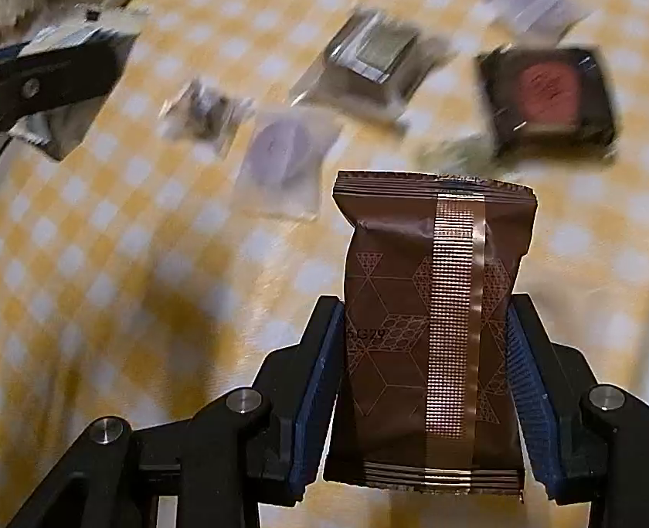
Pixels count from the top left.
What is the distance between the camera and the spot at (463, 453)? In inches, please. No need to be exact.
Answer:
Relative to the camera, the spot at (463, 453) sits at a depth of 4 inches.
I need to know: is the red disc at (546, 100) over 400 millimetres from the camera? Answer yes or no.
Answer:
No.
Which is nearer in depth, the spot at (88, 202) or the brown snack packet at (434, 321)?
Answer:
The spot at (88, 202) and the brown snack packet at (434, 321) differ in depth, and the closer of them is the brown snack packet at (434, 321).
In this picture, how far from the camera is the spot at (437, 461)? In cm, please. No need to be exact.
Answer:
From the lens, the spot at (437, 461) is about 10 centimetres away.
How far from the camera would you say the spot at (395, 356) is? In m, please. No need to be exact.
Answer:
Looking through the camera, the spot at (395, 356) is about 0.10 metres away.
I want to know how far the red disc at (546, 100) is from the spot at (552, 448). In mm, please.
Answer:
The direct distance between the red disc at (546, 100) and the spot at (552, 448) works out to 227 millimetres.
